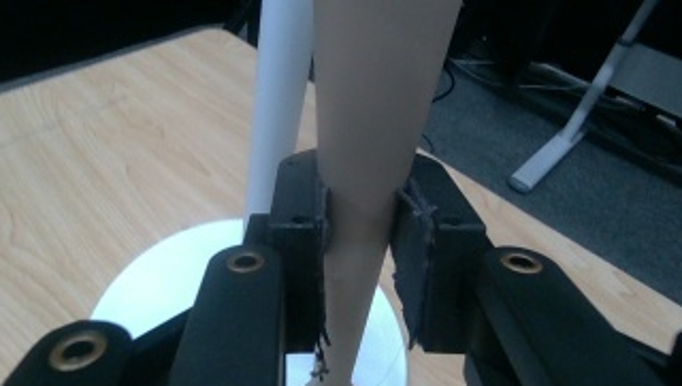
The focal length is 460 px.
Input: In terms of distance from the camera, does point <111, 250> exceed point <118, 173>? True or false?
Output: False.
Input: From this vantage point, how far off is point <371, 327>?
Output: 331 millimeters.
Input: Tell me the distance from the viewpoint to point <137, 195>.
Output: 393 millimeters.
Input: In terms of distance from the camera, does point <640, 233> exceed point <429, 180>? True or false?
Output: True.
